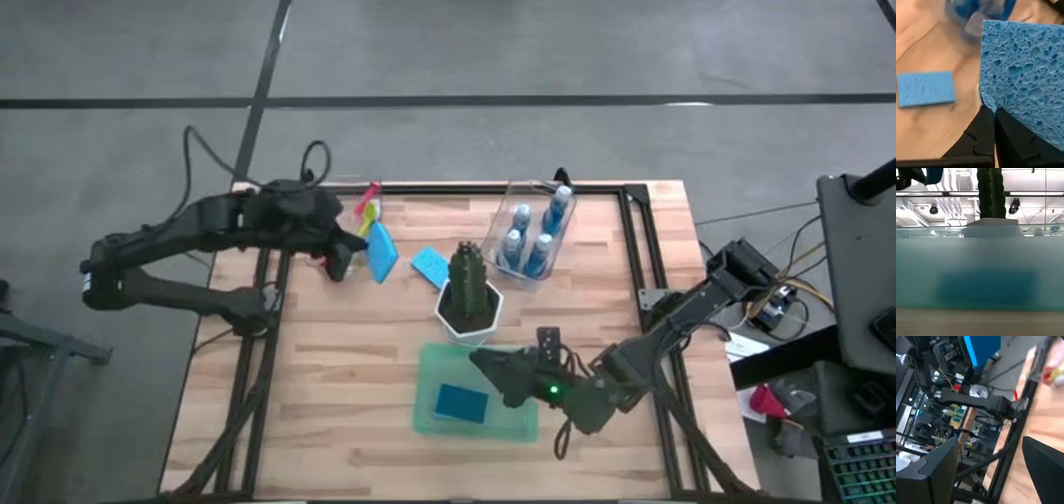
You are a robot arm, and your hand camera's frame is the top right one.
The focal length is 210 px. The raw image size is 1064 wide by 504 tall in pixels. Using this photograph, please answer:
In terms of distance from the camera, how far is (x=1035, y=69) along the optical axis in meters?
0.112

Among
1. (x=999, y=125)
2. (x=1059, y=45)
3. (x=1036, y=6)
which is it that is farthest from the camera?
(x=1036, y=6)

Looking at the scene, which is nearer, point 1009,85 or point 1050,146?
point 1050,146

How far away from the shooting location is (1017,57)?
11.1 centimetres

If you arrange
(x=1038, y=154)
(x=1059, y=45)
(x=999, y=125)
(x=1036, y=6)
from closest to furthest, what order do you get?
(x=1038, y=154), (x=999, y=125), (x=1059, y=45), (x=1036, y=6)

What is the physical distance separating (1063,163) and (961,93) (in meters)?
0.392

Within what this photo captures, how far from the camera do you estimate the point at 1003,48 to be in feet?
0.364

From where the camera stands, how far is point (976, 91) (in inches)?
17.37

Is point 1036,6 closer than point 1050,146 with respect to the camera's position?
No

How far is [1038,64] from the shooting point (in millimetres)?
111

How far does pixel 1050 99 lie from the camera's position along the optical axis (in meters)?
0.113

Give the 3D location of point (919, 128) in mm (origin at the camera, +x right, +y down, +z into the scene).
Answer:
(-108, 78, 370)

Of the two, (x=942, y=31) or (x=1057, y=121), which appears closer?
(x=1057, y=121)

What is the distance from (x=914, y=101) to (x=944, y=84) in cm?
6.5

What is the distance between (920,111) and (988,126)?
1.059 feet

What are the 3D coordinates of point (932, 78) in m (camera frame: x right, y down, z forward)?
(-0.091, -0.010, 0.403)

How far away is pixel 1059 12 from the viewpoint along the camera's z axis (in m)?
0.669

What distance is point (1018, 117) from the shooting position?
11.5 centimetres

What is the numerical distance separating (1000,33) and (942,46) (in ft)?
1.201

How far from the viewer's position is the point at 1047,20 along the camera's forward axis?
631 mm

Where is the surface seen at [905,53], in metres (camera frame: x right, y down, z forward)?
(-0.150, -0.061, 0.418)

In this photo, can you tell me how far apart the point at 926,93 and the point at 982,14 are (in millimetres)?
187

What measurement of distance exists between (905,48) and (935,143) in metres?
0.198
